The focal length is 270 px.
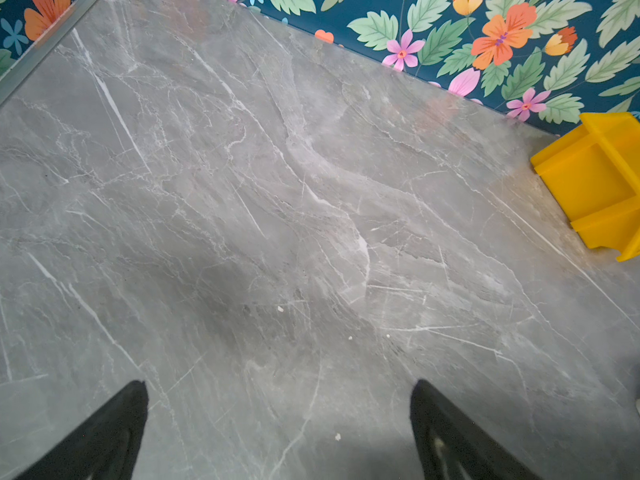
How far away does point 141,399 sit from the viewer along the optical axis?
0.08 meters

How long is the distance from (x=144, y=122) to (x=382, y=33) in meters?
0.39

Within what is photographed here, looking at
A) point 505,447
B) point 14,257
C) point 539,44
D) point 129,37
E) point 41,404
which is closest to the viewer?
point 41,404

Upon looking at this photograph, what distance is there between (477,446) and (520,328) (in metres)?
0.32

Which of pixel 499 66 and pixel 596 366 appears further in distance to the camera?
pixel 499 66

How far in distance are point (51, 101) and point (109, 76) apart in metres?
0.06

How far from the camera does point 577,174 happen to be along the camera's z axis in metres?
0.43

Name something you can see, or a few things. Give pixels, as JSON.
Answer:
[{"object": "yellow bin", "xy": [614, 187]}]

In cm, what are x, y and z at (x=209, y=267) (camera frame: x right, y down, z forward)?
(-10.1, 2.3, 23.2)

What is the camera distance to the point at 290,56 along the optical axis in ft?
1.27

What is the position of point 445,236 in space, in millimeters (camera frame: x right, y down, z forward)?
(148, -4, 352)

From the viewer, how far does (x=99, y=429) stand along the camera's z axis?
0.200ft

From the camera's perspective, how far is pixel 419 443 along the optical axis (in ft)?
0.32

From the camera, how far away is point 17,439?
14.5 centimetres

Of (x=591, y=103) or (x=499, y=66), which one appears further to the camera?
(x=591, y=103)

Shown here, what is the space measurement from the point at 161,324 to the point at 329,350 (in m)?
0.14

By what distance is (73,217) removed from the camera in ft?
0.67

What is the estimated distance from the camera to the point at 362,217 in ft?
1.04
